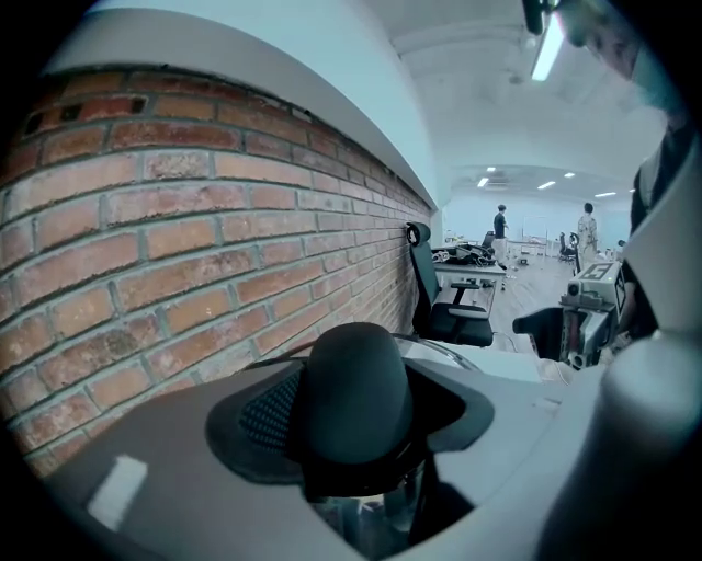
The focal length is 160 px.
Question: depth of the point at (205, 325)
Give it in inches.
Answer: ~8.5 inches

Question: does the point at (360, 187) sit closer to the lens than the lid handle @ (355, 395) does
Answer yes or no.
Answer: no

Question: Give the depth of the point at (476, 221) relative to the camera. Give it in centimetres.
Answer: ~484.0 centimetres

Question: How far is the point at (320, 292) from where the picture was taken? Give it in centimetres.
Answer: ~44.9 centimetres

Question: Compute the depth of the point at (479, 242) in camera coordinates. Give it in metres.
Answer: ~4.955 metres

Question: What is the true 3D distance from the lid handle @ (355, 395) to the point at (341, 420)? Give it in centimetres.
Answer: ~1.7 centimetres

